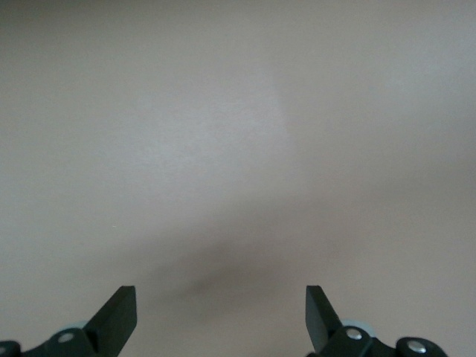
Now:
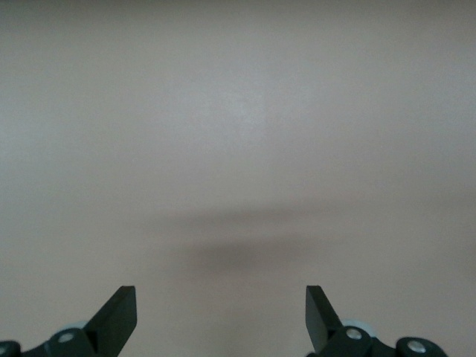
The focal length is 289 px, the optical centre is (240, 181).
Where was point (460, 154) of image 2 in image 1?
out of view
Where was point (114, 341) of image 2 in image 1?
on the gripper
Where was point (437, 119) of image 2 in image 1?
out of view
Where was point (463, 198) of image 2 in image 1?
out of view
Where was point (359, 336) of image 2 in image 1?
on the gripper
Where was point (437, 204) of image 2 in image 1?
out of view
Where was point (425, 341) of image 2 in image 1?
on the gripper
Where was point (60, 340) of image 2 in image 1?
on the gripper
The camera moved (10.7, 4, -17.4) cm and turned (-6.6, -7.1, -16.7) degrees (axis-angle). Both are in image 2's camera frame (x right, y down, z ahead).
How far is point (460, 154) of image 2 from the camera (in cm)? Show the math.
In image 1: out of view, so can't triangulate
Depth by eye ≈ 55.0 cm
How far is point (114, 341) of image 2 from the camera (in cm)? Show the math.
In image 1: it moves with the camera, so can't triangulate
Depth by eye ≈ 12.3 cm
